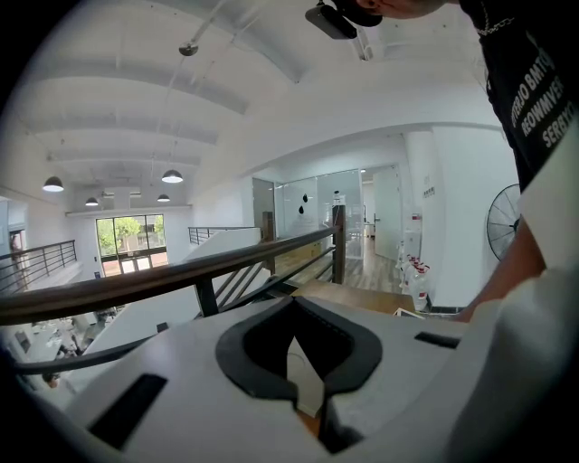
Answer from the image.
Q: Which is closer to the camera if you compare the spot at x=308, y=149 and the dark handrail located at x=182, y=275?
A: Going with the dark handrail located at x=182, y=275.
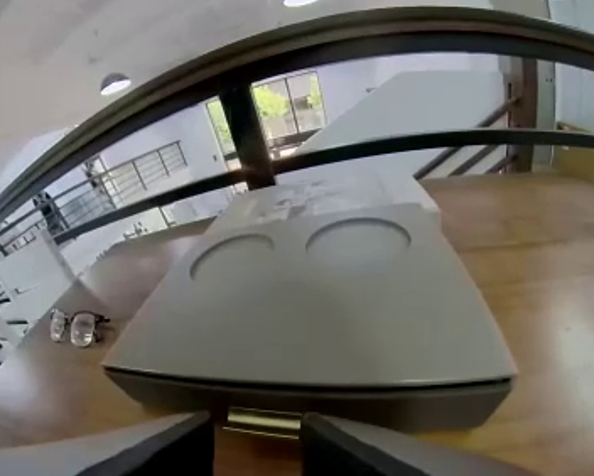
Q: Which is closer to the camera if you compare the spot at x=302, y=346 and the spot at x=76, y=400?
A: Going with the spot at x=302, y=346.
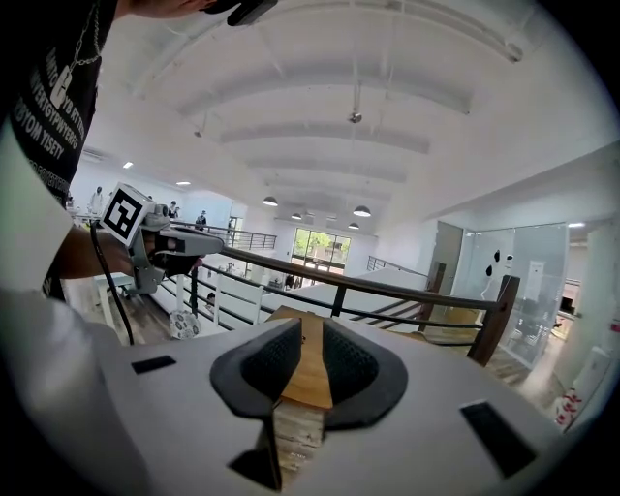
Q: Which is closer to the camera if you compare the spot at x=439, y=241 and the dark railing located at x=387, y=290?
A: Going with the dark railing located at x=387, y=290.
